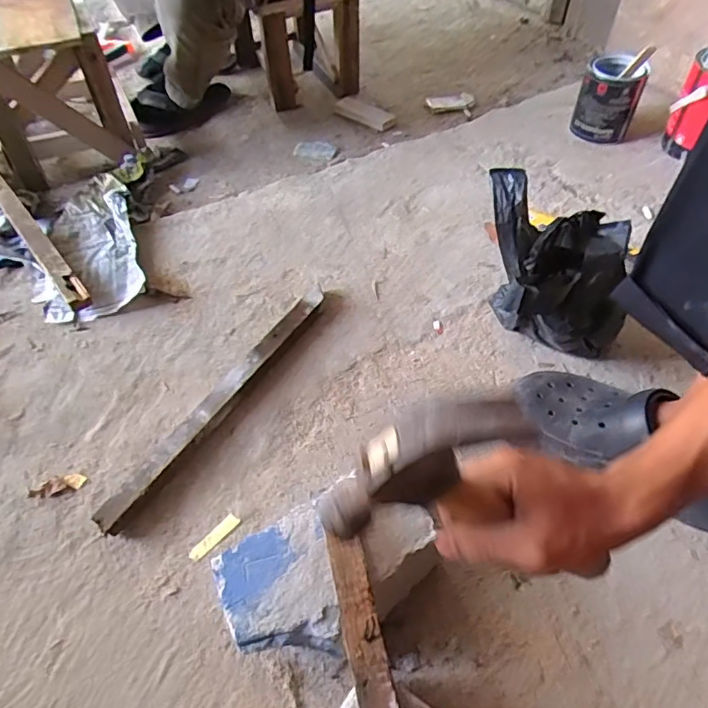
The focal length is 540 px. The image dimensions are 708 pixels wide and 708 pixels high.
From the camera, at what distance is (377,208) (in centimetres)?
94.1

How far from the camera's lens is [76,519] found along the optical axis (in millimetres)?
590

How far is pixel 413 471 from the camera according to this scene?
0.286 m

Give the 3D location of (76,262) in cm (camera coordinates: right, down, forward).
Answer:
(-44.2, -14.6, 85.1)

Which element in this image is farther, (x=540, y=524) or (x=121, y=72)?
(x=121, y=72)

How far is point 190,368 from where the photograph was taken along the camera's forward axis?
2.362ft

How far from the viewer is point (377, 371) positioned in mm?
708

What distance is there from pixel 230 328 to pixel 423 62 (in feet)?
3.468

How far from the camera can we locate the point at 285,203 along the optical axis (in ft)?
3.117

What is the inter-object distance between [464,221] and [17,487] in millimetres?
749

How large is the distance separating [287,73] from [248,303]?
0.704 metres

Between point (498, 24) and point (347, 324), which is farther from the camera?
point (498, 24)

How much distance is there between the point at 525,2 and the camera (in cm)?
165.6

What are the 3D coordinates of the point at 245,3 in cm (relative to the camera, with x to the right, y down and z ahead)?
(-18.8, -60.6, 92.6)

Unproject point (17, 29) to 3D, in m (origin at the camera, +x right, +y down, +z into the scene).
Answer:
(-0.537, -0.517, 0.852)

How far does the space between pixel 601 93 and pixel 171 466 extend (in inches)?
39.16

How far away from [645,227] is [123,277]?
2.773 feet

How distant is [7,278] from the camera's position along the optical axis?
2.773ft

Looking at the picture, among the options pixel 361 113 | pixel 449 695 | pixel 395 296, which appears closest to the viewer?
pixel 449 695

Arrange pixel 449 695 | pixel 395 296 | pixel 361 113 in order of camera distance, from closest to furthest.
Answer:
pixel 449 695 < pixel 395 296 < pixel 361 113

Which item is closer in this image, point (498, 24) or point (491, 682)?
point (491, 682)

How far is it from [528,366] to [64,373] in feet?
2.039

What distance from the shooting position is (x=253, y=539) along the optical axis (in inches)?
19.50
